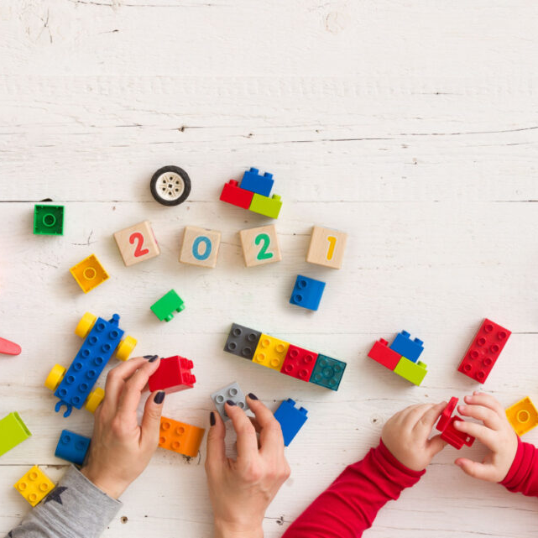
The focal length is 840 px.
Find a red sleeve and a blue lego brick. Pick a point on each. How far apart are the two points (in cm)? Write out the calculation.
Red sleeve: pixel (354, 498), depth: about 85.1 cm
Blue lego brick: pixel (89, 363), depth: about 85.3 cm
Difference across the image: about 30.2 cm
Depth difference = 85.3 - 85.1 = 0.2 cm
Distance = sqrt(difference across the image^2 + depth difference^2) = sqrt(30.2^2 + 0.2^2) = 30.2 cm
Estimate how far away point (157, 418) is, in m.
0.843
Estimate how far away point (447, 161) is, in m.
0.863
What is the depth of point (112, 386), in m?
0.839
